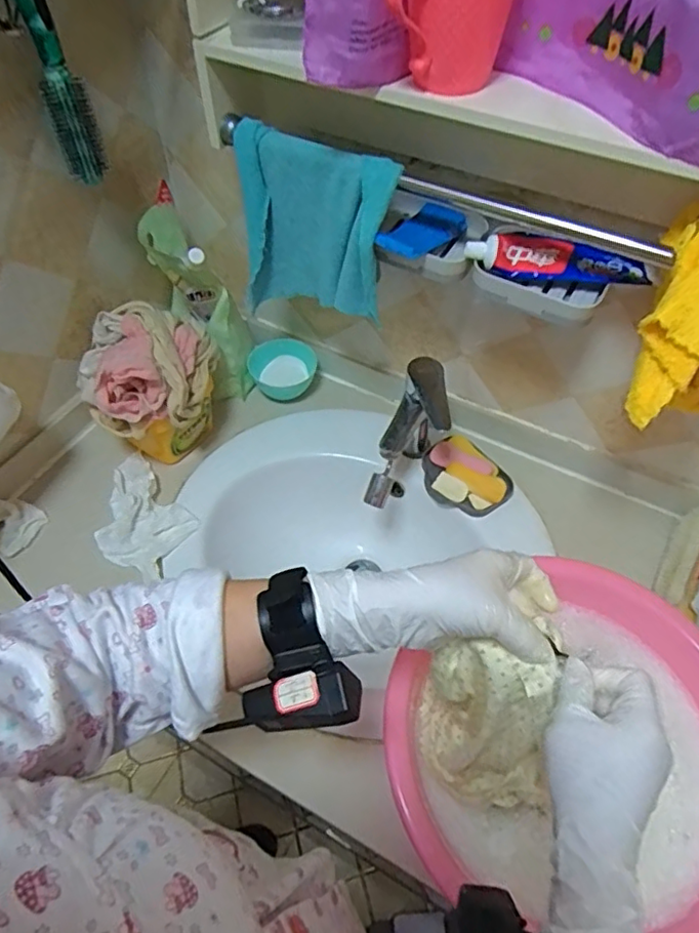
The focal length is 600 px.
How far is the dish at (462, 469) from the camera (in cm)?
80.6
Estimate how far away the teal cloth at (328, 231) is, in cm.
65.7
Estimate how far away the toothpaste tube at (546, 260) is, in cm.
58.0
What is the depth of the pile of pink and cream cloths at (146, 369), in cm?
73.7
